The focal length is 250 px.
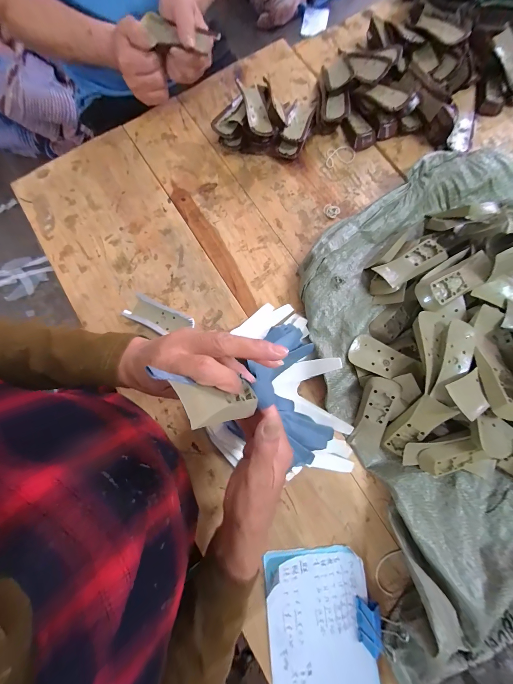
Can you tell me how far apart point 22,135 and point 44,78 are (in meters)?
0.256

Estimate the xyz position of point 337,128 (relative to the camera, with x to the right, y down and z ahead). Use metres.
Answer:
(0.148, -0.393, 0.462)

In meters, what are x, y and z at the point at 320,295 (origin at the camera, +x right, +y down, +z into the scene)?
(0.097, -0.070, 0.379)

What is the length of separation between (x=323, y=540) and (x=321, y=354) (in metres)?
0.258

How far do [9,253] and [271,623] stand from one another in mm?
1685

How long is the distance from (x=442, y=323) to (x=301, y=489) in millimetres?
303

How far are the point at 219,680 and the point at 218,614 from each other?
7.1cm

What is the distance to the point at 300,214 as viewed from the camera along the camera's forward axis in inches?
17.41

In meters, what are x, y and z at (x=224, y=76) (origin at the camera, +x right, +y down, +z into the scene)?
(-0.064, -0.537, 0.509)

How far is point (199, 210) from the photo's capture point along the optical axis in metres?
0.446

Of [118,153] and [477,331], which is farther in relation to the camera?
[118,153]

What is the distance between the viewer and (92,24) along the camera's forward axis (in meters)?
0.429

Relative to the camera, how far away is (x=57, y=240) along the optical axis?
1.430 ft

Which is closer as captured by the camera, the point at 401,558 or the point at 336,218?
the point at 401,558

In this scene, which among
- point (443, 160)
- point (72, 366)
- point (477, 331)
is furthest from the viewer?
point (443, 160)

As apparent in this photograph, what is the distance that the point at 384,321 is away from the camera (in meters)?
0.375

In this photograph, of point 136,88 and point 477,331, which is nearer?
point 477,331

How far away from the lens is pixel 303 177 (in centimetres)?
45.4

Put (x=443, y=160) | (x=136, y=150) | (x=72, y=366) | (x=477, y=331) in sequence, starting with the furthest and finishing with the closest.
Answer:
(x=136, y=150) > (x=443, y=160) > (x=477, y=331) > (x=72, y=366)

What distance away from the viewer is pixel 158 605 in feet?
0.618

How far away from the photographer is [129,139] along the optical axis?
0.474 metres

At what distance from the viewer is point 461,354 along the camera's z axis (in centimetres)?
32.3

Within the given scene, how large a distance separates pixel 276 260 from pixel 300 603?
0.497 m
